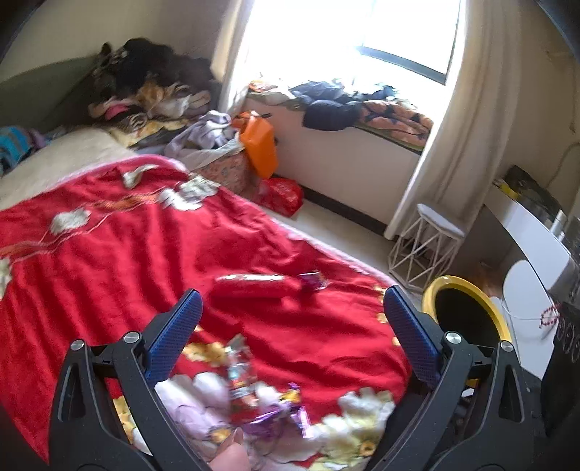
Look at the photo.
Between the small purple wrapper near (x=312, y=280) and the red bag near (x=283, y=194), the one closer to the camera is the small purple wrapper.
In camera coordinates, the red tube-shaped packet near (x=254, y=286) has a depth of 27 centimeters.
Depth comparison of the red flowered blanket near (x=108, y=261) and the orange bag near (x=259, y=145): the farther is the orange bag.
